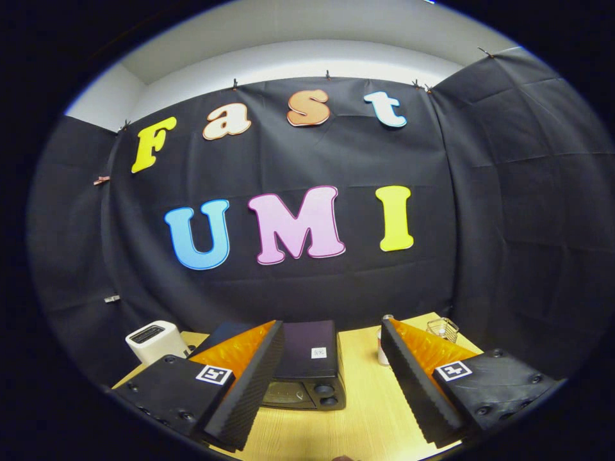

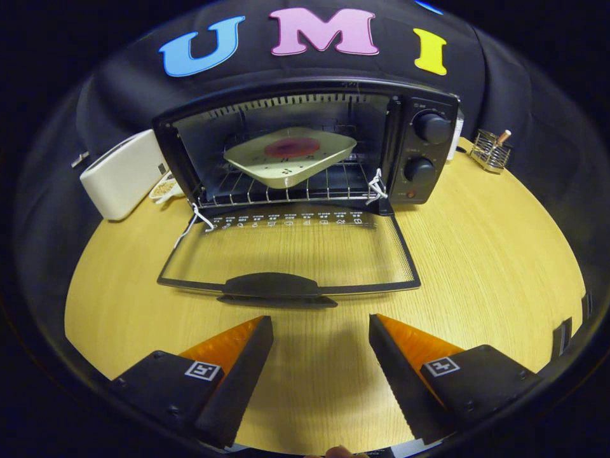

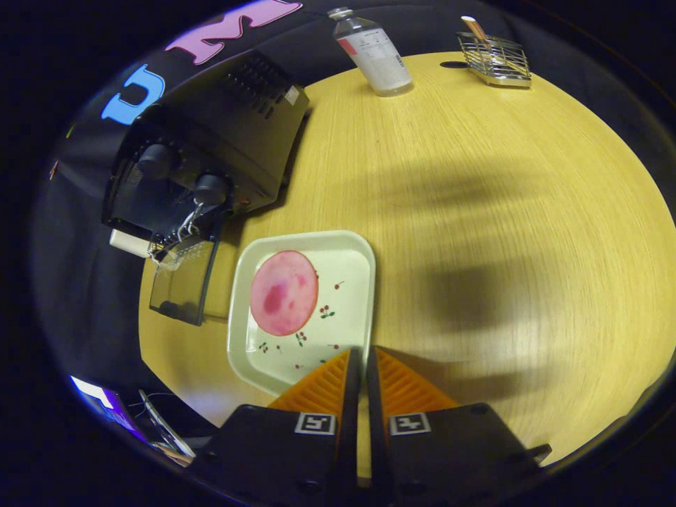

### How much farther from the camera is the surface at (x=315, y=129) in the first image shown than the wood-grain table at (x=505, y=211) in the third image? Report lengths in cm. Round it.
71

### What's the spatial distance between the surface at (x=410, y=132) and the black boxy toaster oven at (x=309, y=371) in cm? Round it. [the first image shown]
114

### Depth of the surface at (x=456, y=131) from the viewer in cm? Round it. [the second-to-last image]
30

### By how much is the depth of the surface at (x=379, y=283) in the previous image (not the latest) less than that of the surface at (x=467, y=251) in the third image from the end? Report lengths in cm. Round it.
60

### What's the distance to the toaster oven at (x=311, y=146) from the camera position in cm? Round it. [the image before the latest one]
25

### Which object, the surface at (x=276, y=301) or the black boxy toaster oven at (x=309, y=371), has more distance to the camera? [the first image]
surface at (x=276, y=301)

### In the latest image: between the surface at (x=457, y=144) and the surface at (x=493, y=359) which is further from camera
surface at (x=457, y=144)

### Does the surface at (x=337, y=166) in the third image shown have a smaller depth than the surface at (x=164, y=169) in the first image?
Yes.

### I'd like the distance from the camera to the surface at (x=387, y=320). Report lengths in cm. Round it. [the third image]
15

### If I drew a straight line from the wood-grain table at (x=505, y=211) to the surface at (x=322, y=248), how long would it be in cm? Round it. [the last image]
15

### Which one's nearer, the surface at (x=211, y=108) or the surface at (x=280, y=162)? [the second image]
surface at (x=211, y=108)

